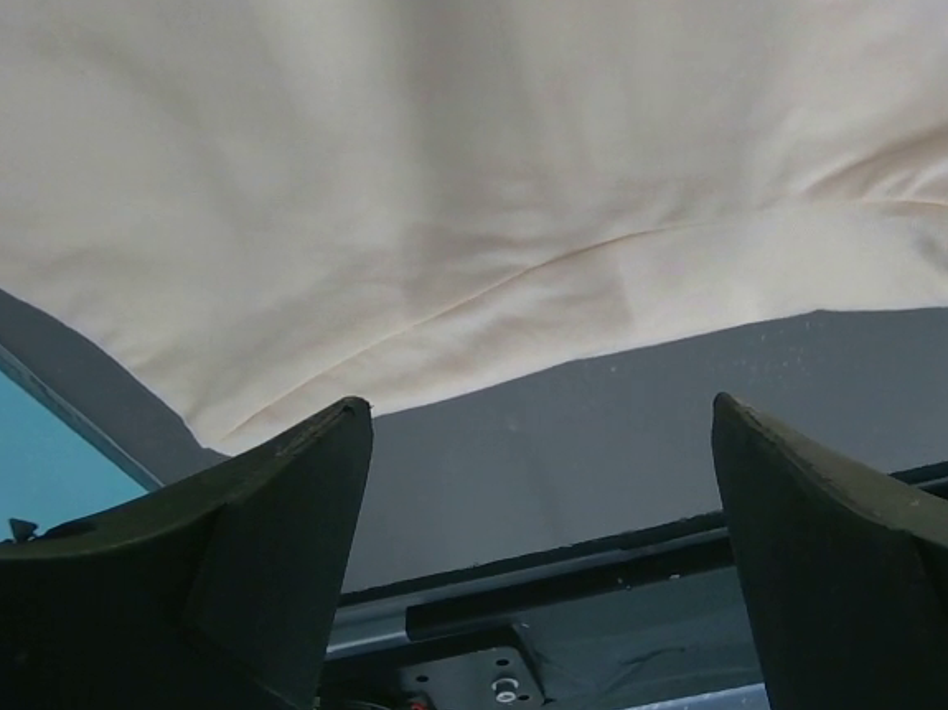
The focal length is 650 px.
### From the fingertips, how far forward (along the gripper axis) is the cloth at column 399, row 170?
5 centimetres.

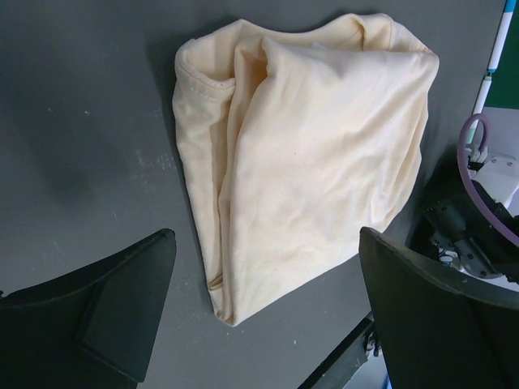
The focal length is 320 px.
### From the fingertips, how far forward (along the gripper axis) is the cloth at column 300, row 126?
9 centimetres.

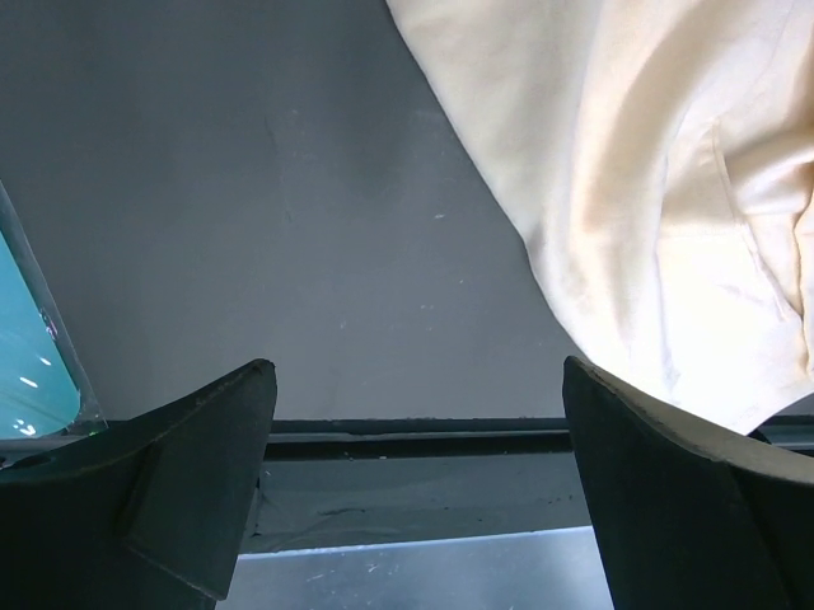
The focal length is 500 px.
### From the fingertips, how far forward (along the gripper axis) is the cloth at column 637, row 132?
10 centimetres.

